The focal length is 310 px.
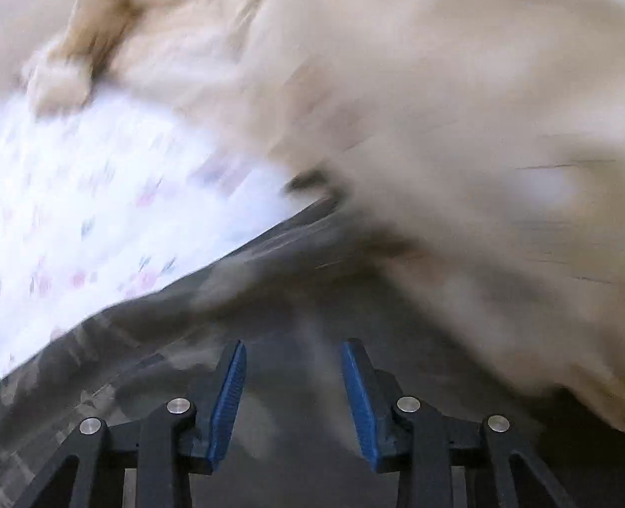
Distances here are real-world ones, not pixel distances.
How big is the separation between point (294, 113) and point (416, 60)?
105mm

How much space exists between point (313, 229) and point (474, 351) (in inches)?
5.81

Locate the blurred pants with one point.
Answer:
(58, 366)

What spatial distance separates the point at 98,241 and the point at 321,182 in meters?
0.214

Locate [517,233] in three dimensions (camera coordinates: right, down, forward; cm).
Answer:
(8.0, -0.9, 10.0)

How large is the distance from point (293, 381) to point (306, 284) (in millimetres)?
70

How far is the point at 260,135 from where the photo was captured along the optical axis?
275 mm

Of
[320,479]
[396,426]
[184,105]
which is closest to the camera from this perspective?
[396,426]

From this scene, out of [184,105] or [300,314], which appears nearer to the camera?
[300,314]

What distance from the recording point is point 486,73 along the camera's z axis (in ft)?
0.263

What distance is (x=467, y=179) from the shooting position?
10.8 cm

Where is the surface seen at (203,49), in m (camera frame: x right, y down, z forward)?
(-0.138, -0.271, 0.317)

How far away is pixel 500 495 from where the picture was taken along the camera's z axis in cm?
4.1

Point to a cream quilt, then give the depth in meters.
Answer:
(481, 112), 0.088 meters

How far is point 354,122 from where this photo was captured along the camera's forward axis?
0.491 ft

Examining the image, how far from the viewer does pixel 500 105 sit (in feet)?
0.266

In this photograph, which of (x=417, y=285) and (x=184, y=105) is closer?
(x=417, y=285)

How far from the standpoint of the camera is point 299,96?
0.579ft

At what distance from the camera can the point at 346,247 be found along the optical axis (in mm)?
222
